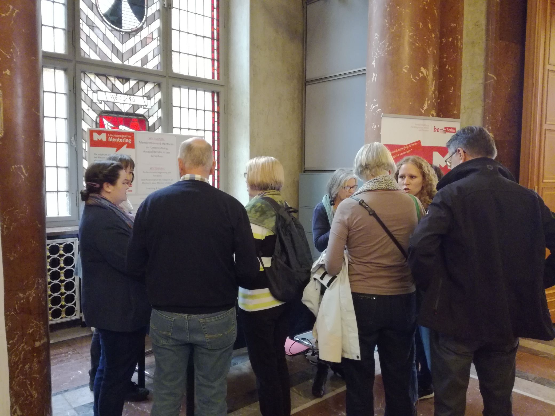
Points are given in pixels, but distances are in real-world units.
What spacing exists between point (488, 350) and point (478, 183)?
2.38 ft

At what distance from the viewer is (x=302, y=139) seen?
6.45m

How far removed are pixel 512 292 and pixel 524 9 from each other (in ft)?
12.9

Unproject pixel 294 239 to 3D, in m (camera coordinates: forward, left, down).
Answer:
(2.22, -0.09, 0.16)

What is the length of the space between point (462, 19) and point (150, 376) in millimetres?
4369

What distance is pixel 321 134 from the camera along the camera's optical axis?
20.2 ft

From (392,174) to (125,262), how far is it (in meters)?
1.62

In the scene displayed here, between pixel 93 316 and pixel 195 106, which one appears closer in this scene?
pixel 93 316

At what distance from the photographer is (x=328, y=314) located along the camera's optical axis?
2135 millimetres

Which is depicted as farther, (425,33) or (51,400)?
(425,33)

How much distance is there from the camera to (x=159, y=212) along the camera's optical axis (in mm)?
1784

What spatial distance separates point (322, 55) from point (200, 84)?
175cm

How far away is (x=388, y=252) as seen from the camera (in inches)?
79.4

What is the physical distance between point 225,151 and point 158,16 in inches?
73.2

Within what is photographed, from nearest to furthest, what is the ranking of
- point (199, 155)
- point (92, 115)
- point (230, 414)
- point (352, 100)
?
point (199, 155)
point (230, 414)
point (92, 115)
point (352, 100)

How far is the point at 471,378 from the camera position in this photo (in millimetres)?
3256

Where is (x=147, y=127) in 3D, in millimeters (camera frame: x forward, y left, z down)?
(5281, 1576, -985)

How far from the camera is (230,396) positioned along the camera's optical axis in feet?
9.48

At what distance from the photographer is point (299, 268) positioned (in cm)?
222

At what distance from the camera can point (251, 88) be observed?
5.72 m

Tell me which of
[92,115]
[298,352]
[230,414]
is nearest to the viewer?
[230,414]

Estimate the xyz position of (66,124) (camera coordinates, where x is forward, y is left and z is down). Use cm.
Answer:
(465, 226, -89)
